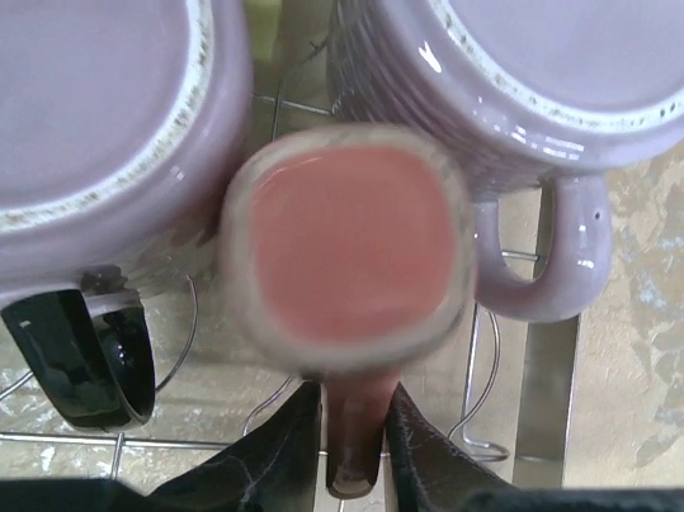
Query: If a gradient fades the image to black at its bottom edge, which of the mug located at (109, 107) or the cup located at (345, 259) would be dimmed more?
Result: The cup.
Query: Wedging a spacer between the cup located at (345, 259) and the handle located at (571, 279), should it be placed just left or right of the cup located at (345, 259) in the image?
Result: Right.
Query: A point one quarter of the way from the handle located at (571, 279) toward the mug located at (109, 107) lies on which side of the handle located at (571, 279), left or right?
Result: Left.
Query: Taking the top-left corner as the origin, which would have the minimum y pixel coordinate, the handle located at (571, 279) or the mug located at (109, 107)?
Result: The mug.
Query: If you tore the picture into two strips with a vertical tear separating the mug located at (109, 107) from the cup located at (345, 259), which strip would the mug located at (109, 107) be on, the right or left strip?
Result: Left.
